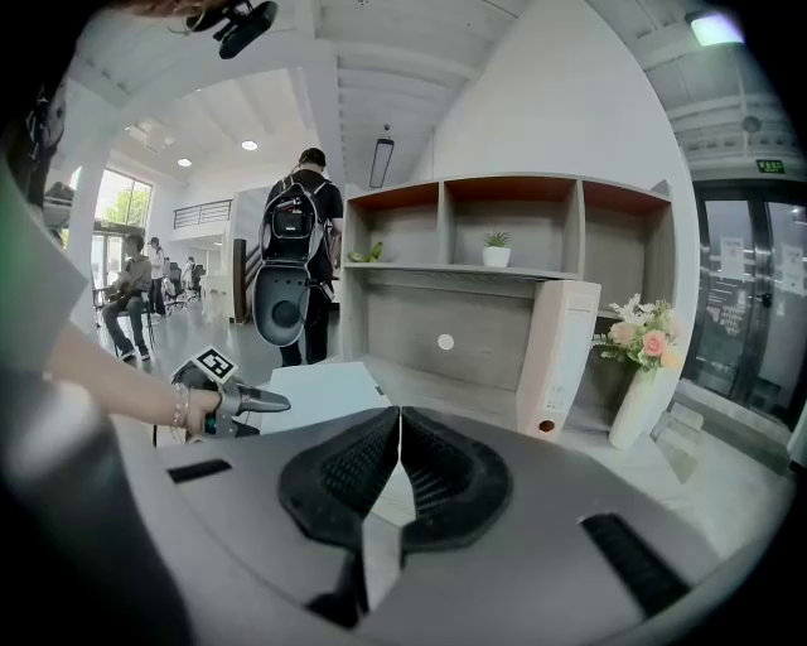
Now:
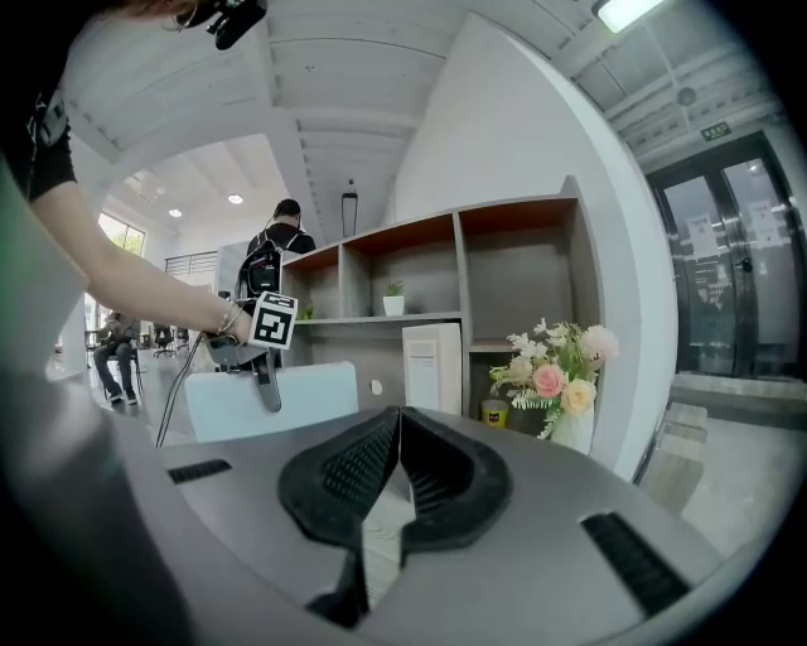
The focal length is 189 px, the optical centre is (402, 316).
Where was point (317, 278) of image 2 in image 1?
[381, 219]
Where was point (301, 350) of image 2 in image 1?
[359, 297]
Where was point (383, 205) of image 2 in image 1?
[418, 156]
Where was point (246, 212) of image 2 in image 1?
[261, 160]
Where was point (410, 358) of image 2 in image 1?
[567, 311]
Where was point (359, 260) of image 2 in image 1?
[451, 203]
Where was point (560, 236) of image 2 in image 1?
[642, 226]
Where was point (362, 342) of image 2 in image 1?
[437, 293]
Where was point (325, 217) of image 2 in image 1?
[352, 165]
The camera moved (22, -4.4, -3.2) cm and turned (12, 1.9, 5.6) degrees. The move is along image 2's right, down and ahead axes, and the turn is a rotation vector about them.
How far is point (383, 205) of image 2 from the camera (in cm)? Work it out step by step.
Match in image 1: (418, 156)
Lens distortion: too large to triangulate
Depth by eye: about 275.0 cm
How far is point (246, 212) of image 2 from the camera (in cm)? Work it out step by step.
Match in image 1: (261, 160)
Lens distortion: too large to triangulate
Depth by eye: about 318.5 cm
